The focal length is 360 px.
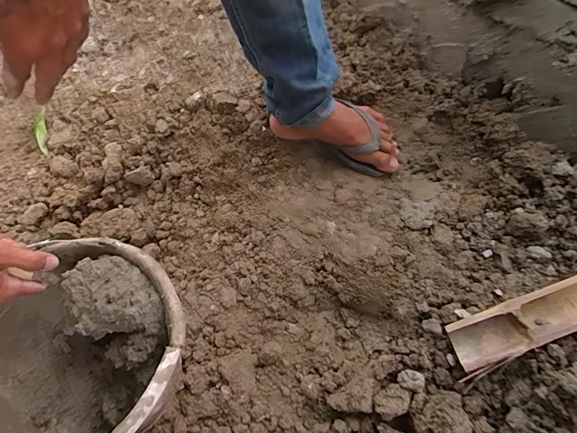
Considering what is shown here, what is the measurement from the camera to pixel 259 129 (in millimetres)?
669

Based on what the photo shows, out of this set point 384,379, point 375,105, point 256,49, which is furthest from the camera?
point 375,105

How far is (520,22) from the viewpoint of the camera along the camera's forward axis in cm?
50.8

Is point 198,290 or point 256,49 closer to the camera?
point 256,49

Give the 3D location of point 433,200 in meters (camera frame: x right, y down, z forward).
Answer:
(0.236, -0.026, 0.593)

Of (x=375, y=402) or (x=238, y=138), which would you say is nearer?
(x=375, y=402)

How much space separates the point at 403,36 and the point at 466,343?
1.685 ft

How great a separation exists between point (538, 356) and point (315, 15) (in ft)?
1.694

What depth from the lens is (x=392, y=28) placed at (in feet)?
2.132

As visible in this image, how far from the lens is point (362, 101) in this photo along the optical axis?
25.93 inches

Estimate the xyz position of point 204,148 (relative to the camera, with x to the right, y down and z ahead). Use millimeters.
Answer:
(-164, -133, 697)

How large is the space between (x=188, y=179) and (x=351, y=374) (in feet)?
1.492

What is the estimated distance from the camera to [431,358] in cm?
50.8

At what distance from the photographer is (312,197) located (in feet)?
2.128

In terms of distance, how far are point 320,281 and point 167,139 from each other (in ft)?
1.339

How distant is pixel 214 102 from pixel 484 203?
1.639ft

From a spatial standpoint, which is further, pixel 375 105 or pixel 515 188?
pixel 375 105

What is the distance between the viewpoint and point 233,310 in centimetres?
61.9

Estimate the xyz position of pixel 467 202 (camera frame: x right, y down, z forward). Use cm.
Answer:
(27.7, -2.1, 56.6)

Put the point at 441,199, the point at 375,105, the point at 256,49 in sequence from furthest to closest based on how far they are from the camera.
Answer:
the point at 375,105 → the point at 441,199 → the point at 256,49

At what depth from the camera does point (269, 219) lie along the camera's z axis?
2.115 ft

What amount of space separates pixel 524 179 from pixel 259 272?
1.414ft

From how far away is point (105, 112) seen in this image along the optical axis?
0.745 m
